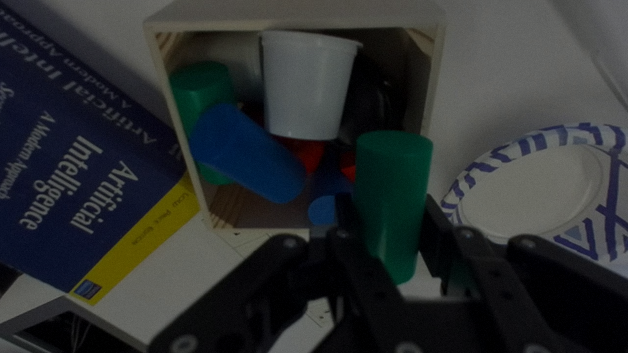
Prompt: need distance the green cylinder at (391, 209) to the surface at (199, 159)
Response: approx 86 millimeters

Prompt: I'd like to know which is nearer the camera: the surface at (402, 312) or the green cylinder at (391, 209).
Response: the surface at (402, 312)

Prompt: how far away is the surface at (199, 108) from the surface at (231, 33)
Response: They're about 42 millimeters apart.

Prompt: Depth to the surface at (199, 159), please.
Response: It's 160 millimeters away.

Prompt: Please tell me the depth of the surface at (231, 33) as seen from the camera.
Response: About 178 millimeters from the camera.

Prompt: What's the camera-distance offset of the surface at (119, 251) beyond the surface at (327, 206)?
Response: About 65 millimeters.

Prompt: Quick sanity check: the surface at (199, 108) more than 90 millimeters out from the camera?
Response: yes

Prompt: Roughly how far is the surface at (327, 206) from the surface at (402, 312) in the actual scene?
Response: About 134 millimeters apart.

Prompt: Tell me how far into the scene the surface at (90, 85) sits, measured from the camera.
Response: About 223 millimeters from the camera.

